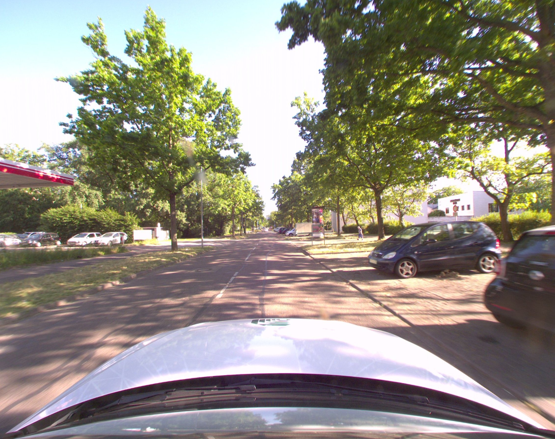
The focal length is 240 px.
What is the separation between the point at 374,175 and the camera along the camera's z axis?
17.1m

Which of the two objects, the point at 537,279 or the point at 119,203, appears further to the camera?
the point at 119,203

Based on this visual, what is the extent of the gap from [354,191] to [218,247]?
15.8 metres

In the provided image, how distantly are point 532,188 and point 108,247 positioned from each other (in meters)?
70.1

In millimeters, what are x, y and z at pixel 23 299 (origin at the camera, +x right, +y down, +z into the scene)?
(-6369, 1967, 5639)

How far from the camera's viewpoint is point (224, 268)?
946 cm

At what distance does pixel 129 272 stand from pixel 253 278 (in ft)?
17.5

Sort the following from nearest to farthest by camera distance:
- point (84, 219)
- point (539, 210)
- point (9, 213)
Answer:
point (84, 219) < point (9, 213) < point (539, 210)

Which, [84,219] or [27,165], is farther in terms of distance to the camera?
[84,219]

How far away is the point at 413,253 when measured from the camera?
23.5 ft

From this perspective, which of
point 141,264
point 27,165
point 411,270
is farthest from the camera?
point 27,165

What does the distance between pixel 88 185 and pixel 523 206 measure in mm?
54805

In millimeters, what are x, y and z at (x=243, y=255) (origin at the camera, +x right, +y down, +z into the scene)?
(-2037, 2117, 13966)

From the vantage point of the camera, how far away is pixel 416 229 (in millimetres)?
7731

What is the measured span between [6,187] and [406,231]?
25227mm

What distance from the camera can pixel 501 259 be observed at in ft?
11.5

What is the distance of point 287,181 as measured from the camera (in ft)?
161

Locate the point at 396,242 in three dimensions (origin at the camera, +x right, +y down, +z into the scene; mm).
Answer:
(3707, 718, 7657)

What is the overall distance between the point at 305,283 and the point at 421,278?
327 cm

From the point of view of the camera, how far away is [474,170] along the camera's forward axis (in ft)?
66.9

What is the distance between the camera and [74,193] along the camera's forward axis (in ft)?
128

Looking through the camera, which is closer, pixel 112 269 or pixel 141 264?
pixel 112 269

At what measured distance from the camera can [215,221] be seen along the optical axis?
61800 millimetres
